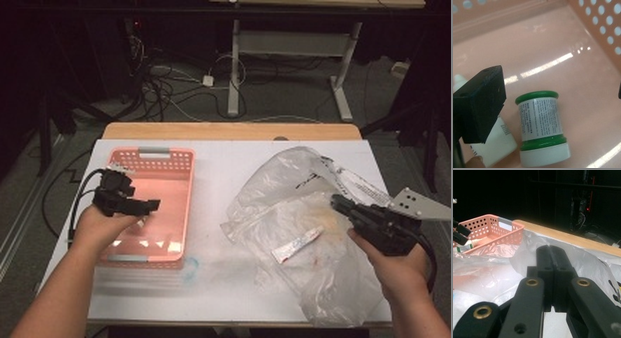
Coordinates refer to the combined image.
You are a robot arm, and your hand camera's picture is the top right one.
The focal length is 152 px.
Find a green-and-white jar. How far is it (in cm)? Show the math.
Location: (540, 121)
Edge pixels: (521, 132), (560, 124)
Span in the image = sqrt((560 - 521)^2 + (132 - 124)^2) = 40 px
Physical span ≈ 3.1 cm
Depth = focal length * physical span / span in the image = 152 * 3.1 / 40 = 11.8 cm
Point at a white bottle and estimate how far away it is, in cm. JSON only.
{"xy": [495, 147], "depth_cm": 11.2}
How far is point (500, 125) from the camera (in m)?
0.122
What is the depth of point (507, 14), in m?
0.183
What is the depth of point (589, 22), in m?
0.185
